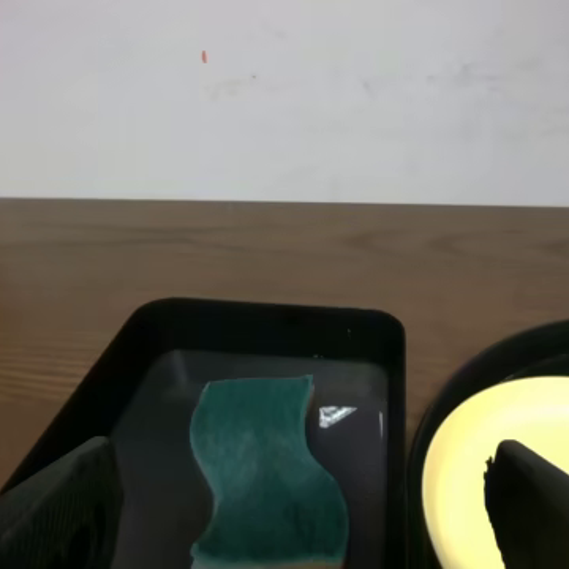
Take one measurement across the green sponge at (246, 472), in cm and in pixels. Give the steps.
Actual size ≈ 6.3 cm
Edge pixels: (203, 473), (326, 471)
Apparent size = √((326 - 203)² + (473 - 471)²) = 123 px
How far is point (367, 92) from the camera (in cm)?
53.2
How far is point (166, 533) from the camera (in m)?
0.259
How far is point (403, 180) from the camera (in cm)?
57.9
